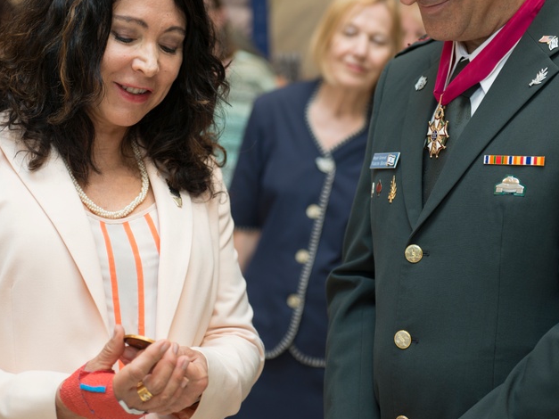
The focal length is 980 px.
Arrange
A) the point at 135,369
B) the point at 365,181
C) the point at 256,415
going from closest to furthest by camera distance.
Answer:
the point at 135,369, the point at 365,181, the point at 256,415

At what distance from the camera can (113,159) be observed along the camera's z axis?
2.08 m

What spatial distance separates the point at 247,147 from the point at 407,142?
1.62 metres

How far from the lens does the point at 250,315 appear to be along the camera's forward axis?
214 cm

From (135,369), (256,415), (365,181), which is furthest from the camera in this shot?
(256,415)

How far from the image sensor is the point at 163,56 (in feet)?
6.51

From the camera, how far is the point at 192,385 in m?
1.82

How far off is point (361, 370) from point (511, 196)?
519 millimetres

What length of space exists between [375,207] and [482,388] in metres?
0.44

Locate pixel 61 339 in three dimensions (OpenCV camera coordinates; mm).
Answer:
(-406, 241, 1833)

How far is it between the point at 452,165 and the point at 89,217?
0.71 m

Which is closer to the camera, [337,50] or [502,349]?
[502,349]

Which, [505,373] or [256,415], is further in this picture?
[256,415]

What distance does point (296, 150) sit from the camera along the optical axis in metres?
3.44

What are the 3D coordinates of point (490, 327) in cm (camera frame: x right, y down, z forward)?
(38, 21, 175)

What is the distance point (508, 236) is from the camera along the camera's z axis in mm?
1727

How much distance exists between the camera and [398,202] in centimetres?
192

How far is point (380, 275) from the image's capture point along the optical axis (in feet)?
6.40

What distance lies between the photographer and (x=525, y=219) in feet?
5.62

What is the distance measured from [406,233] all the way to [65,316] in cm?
66

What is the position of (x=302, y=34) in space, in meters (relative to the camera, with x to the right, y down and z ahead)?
(0.13, -1.02, 5.68)

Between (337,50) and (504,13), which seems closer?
(504,13)

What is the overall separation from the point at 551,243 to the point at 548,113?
232mm
